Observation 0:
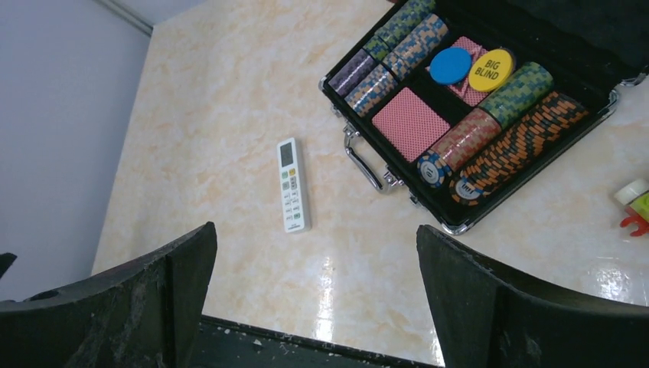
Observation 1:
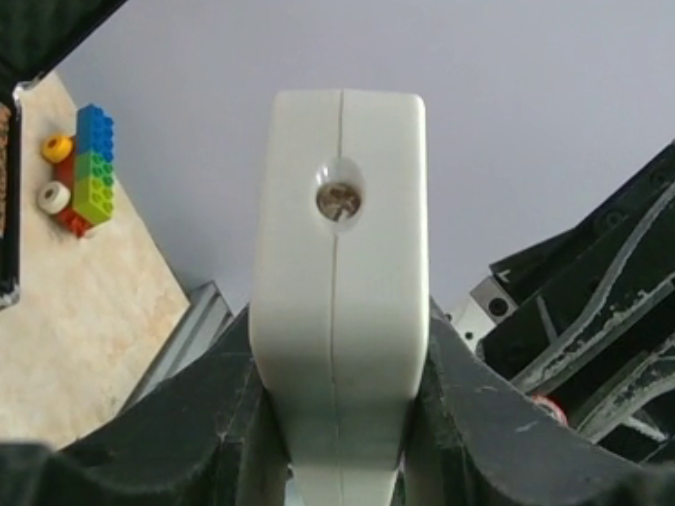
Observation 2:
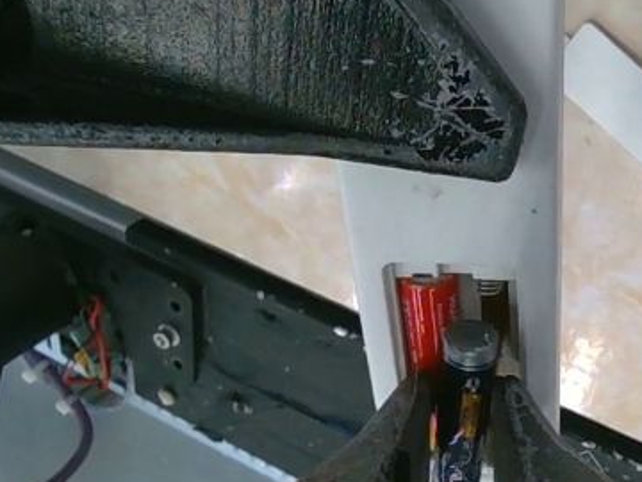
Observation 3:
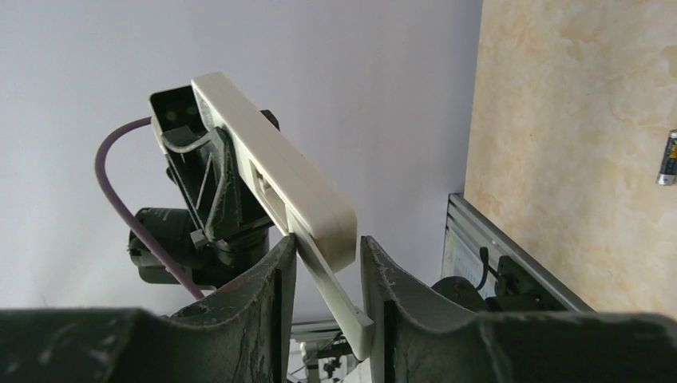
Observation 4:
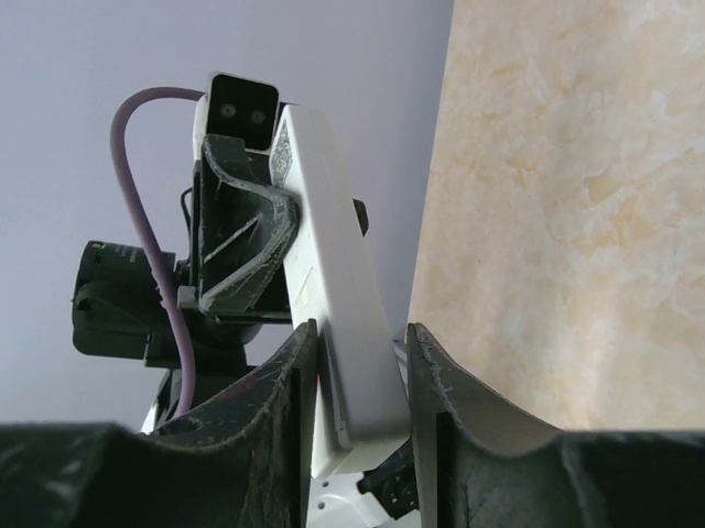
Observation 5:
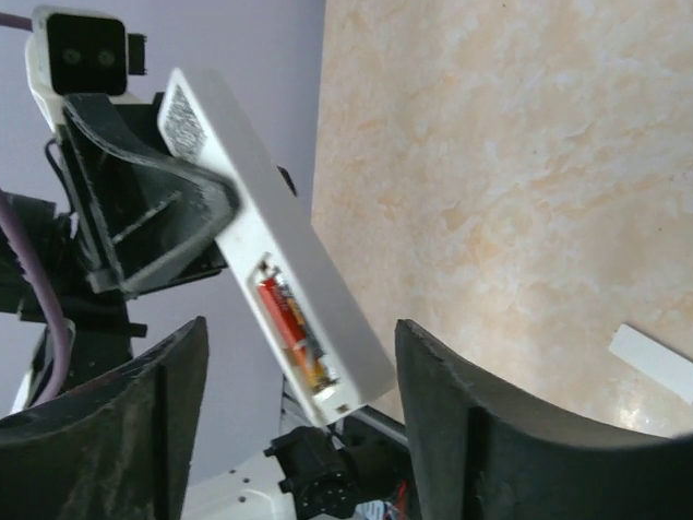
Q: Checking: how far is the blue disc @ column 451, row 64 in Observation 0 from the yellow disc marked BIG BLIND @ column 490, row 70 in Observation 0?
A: approx. 52 millimeters
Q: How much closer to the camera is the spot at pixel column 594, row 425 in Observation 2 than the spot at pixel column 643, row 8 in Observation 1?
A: 494 millimeters
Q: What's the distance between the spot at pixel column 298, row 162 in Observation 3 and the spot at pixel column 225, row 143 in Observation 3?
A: approx. 51 millimeters
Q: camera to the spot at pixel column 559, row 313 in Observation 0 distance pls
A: approx. 61 millimeters
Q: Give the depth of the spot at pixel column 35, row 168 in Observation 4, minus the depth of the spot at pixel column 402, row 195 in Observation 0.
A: 166 millimeters
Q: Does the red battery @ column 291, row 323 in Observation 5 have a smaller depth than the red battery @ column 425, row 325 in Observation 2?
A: no
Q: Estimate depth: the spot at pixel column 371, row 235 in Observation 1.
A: approx. 91 millimeters
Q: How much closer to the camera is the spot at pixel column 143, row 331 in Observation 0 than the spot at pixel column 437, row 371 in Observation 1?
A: 25 millimeters
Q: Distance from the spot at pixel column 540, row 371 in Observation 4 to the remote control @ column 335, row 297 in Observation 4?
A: approx. 368 millimeters
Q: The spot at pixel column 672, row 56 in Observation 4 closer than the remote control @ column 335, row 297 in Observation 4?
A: no
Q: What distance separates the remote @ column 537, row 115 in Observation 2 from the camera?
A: approx. 107 millimeters
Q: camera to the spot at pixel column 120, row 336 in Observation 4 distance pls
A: approx. 308 millimeters
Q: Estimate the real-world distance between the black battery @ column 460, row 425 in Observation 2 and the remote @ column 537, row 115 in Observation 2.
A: approx. 60 millimeters
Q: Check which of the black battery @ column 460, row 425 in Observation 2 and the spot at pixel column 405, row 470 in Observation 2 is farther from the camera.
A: the black battery @ column 460, row 425 in Observation 2
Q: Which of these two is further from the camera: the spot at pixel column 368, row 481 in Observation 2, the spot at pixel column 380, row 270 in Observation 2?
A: the spot at pixel column 380, row 270 in Observation 2
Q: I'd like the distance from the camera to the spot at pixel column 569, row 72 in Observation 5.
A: approx. 409 millimeters
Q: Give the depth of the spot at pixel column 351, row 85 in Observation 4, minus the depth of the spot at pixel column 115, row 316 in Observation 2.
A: 250 millimeters
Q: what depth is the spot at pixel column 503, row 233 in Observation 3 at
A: approx. 520 millimeters
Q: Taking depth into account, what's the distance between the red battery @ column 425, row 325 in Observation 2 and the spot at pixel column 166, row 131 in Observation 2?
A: approx. 54 millimeters
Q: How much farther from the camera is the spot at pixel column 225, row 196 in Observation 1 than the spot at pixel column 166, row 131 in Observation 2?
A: 819 millimeters
